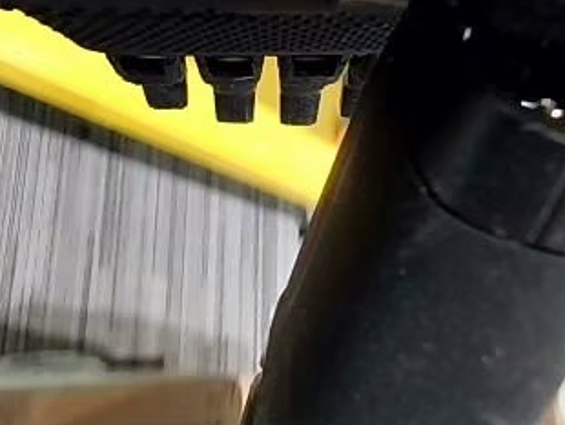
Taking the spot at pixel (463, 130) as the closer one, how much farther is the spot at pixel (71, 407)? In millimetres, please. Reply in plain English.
342 mm.
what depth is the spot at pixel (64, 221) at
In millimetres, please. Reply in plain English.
About 625 mm from the camera.
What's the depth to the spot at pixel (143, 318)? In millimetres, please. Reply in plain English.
701 mm or so.
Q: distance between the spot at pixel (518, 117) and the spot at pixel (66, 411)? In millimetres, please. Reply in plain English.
About 413 mm, straight-line.
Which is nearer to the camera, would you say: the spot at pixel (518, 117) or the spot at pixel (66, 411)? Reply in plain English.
I'd say the spot at pixel (518, 117).
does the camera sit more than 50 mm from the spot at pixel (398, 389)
yep
